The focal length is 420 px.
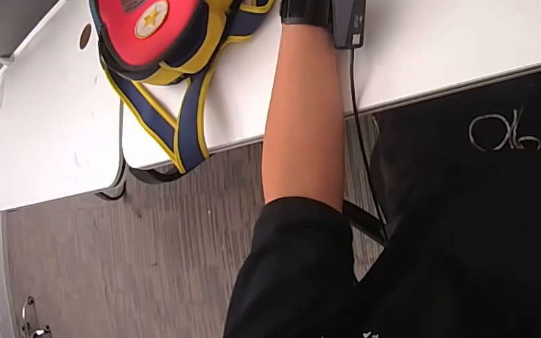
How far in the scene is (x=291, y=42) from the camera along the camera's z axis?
0.41 meters

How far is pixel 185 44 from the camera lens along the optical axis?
511 millimetres

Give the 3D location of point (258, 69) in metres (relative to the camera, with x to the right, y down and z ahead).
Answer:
(-0.018, -0.122, 0.517)

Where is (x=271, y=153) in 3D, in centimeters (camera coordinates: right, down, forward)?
(0.2, -1.6, 42.6)

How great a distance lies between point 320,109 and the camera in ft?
1.34

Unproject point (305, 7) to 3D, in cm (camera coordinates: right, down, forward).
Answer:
(3.0, -16.1, 40.0)

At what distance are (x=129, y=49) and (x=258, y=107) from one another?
0.21m

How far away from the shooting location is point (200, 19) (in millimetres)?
499

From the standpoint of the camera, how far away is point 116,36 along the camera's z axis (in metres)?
0.58

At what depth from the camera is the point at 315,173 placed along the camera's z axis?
0.40 metres

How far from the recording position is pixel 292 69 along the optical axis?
16.24 inches

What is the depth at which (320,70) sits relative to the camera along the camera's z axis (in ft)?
1.35

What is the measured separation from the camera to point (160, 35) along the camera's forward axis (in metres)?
0.52
